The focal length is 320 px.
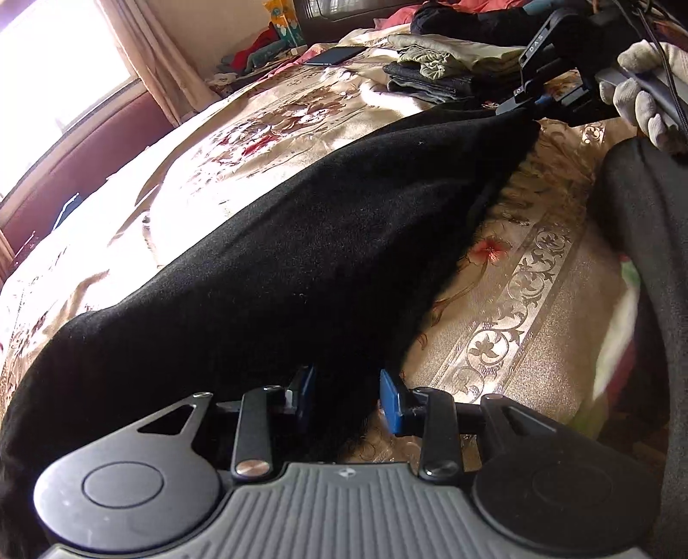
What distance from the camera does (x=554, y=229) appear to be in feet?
0.616

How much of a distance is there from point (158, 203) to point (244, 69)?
176.0 centimetres

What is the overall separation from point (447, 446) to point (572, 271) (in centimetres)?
15.6

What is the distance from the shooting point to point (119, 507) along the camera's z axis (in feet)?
0.127

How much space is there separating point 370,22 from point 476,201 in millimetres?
1384

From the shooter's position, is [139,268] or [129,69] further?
[129,69]

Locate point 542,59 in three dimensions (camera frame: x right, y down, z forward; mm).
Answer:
(167, -202, 177)

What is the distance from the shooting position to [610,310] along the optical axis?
0.135m

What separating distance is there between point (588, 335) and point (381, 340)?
0.370ft

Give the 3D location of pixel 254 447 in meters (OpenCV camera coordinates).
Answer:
(-0.021, 0.035, 0.066)

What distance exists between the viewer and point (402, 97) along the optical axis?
39.3 cm

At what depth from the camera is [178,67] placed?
1505 mm

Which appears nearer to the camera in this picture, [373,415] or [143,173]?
[373,415]

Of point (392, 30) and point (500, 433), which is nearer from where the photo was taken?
point (500, 433)

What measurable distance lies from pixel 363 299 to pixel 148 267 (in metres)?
0.280

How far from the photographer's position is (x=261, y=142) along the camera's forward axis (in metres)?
0.442

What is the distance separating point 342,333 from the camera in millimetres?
159

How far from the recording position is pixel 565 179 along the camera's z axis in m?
0.237

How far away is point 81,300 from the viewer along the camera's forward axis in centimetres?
32.2

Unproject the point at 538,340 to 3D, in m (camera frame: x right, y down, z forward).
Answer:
(0.098, 0.022, 0.141)

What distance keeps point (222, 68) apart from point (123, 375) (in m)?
2.386

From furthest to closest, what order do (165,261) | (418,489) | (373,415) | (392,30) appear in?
1. (392,30)
2. (165,261)
3. (373,415)
4. (418,489)

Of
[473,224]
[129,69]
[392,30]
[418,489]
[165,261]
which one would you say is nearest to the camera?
[418,489]
